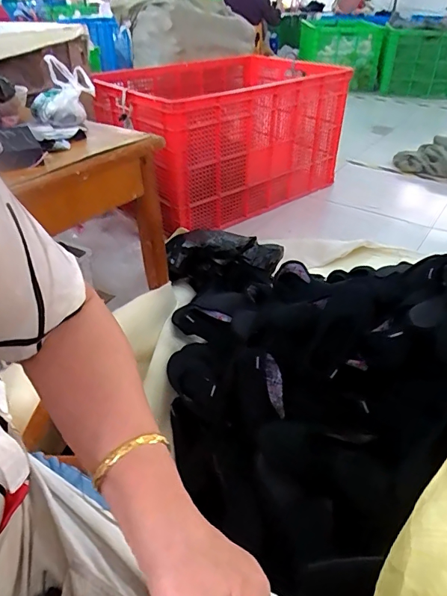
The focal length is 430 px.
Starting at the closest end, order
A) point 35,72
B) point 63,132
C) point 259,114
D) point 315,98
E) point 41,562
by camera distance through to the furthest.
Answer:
point 41,562 < point 63,132 < point 35,72 < point 259,114 < point 315,98

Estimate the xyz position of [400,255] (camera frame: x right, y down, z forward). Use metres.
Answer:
(0.645, -0.157, 1.560)

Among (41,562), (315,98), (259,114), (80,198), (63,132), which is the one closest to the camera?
(41,562)

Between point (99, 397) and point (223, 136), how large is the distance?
1.464 metres

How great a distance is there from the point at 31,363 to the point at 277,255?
3.431 ft

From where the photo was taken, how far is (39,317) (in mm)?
316

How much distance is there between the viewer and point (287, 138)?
2.033m

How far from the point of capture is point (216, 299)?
4.042 feet

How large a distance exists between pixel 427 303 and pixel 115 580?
2.145 ft

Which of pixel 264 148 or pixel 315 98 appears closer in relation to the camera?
pixel 264 148

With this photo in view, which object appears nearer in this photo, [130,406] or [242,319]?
[130,406]

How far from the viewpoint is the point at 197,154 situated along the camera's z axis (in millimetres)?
1589

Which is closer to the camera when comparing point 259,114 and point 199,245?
point 199,245

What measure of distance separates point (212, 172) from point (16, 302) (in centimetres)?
143.9

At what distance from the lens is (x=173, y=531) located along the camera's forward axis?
263 millimetres

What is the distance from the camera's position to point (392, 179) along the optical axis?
7.613ft

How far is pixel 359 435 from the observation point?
0.742 m

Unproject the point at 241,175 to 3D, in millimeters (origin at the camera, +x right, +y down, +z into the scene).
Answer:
(71, -494, 1727)

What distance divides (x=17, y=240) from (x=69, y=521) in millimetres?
248

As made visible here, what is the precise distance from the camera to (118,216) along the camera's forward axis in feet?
5.540

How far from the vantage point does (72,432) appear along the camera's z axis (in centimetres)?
32.9

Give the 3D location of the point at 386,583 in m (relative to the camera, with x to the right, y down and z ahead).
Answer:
(0.184, 0.322, 0.482)

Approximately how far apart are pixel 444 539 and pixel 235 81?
2.478m
